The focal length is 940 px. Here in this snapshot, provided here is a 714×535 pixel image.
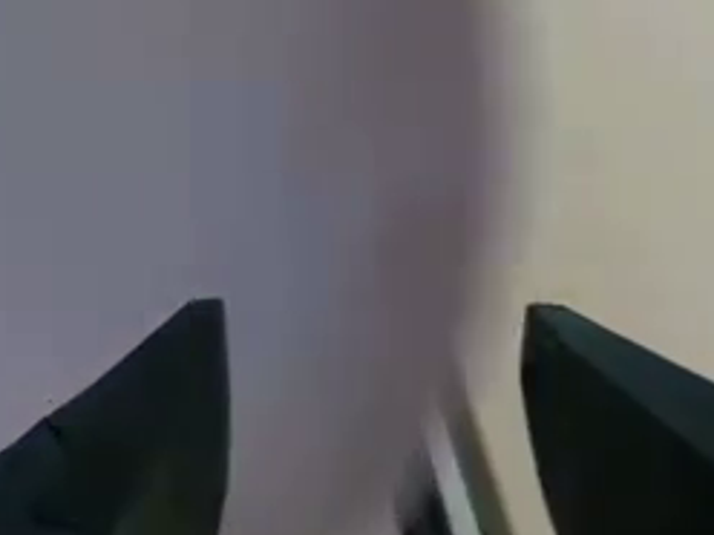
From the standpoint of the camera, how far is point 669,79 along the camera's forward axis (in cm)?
78.1

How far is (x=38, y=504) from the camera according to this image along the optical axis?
0.061m

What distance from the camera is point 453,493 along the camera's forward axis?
0.510 meters

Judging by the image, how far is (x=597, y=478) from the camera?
0.292 ft

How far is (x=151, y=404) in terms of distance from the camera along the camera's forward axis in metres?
0.077

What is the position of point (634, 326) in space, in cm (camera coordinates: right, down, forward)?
(18.4, 3.8, 64.0)

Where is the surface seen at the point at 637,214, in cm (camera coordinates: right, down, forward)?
(20.2, -4.0, 69.1)

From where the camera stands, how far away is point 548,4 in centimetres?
76.5

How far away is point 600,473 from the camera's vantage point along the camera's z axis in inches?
3.47

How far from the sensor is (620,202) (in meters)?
0.689

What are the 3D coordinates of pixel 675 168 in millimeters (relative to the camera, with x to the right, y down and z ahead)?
(243, -78, 730)

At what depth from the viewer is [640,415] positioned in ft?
0.262
